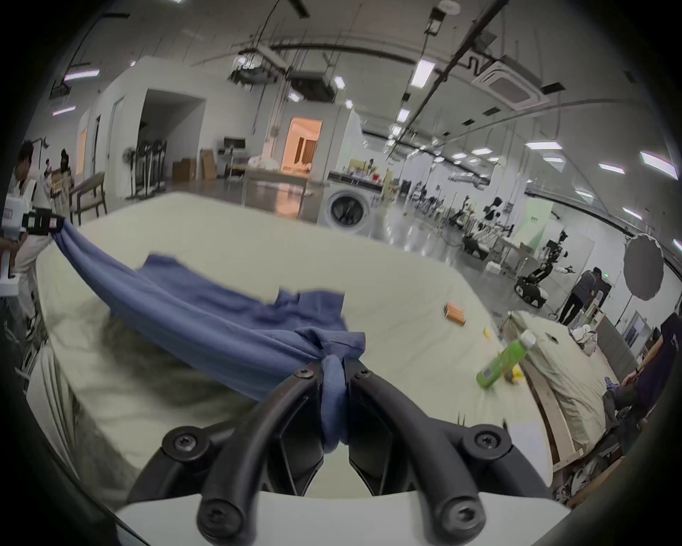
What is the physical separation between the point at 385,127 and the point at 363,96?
168.8 cm

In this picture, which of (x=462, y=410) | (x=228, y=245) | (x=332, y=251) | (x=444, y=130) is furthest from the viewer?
(x=444, y=130)

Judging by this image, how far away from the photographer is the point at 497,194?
4.849 m

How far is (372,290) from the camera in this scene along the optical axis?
2.079 feet

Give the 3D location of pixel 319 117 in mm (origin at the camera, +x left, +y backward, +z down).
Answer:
(711, -5317, -5117)

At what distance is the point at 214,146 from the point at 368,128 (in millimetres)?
5889

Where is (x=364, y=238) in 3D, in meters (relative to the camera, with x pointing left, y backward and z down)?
(-0.122, -1.052, -0.185)

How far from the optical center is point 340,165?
6372 millimetres

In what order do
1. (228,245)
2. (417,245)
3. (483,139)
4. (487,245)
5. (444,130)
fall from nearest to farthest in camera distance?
1. (228,245)
2. (417,245)
3. (487,245)
4. (483,139)
5. (444,130)

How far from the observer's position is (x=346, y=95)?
6.233 metres

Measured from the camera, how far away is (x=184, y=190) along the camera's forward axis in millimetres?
3187

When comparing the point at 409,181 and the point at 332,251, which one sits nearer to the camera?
the point at 332,251

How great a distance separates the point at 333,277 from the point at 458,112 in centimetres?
951.7

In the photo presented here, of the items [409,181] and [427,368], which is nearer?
[427,368]

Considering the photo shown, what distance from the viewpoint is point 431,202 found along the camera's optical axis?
22.676ft

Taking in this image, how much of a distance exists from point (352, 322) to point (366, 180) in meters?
1.756

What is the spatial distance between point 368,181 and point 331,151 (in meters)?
5.064

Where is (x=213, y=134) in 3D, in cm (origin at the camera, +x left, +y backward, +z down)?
(351.9, -393.8, -383.4)

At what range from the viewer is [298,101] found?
507.3cm

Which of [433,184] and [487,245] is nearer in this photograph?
[487,245]

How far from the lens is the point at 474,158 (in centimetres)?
612.4

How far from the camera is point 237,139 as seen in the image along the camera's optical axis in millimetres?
4554

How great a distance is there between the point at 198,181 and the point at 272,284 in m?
5.614
